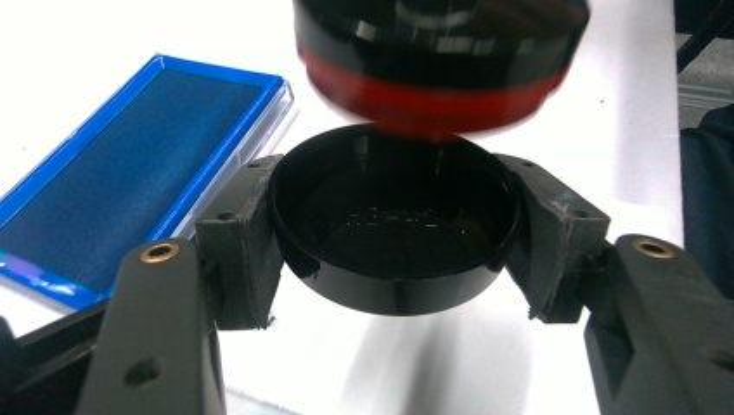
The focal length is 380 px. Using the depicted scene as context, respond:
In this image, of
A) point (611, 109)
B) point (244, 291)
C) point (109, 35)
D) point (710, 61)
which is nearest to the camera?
point (244, 291)

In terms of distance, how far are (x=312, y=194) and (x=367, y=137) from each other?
0.067 ft

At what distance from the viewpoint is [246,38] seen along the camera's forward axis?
0.24 m

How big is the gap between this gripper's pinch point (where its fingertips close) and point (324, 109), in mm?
106

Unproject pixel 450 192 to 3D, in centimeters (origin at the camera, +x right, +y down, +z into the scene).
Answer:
(2.2, -0.4, 9.8)

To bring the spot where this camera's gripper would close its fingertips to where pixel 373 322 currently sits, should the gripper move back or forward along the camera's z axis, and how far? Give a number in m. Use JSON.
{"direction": "forward", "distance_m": 0.027}

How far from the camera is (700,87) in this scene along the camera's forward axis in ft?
2.86

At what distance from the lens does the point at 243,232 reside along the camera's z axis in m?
0.07

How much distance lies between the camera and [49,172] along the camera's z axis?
17.1cm

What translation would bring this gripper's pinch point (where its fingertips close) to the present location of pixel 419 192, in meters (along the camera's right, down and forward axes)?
(0.009, 0.001, -0.007)

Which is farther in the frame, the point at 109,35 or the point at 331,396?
the point at 109,35

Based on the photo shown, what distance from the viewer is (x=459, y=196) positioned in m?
0.10

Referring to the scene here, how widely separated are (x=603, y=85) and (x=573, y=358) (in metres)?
0.14

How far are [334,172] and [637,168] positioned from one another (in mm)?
138

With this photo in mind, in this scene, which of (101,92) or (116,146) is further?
(101,92)

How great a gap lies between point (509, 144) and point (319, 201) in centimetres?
11.2

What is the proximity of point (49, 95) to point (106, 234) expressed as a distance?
0.476 ft

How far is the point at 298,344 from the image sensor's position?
0.13 metres

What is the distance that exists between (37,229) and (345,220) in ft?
0.47

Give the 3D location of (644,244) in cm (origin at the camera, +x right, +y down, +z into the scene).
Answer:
(5.1, 0.7, 6.8)

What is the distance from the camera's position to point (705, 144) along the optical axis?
250mm

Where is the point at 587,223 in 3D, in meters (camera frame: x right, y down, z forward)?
(0.041, 0.003, 0.069)

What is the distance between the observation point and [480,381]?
12.1 centimetres

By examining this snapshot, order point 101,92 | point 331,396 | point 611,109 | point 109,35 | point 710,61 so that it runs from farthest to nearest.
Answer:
point 710,61
point 109,35
point 101,92
point 611,109
point 331,396

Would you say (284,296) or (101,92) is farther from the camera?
(101,92)

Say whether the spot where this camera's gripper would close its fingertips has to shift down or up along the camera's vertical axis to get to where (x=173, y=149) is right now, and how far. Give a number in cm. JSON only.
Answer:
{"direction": "up", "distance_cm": 2.3}

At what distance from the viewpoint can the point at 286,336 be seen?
0.14 metres
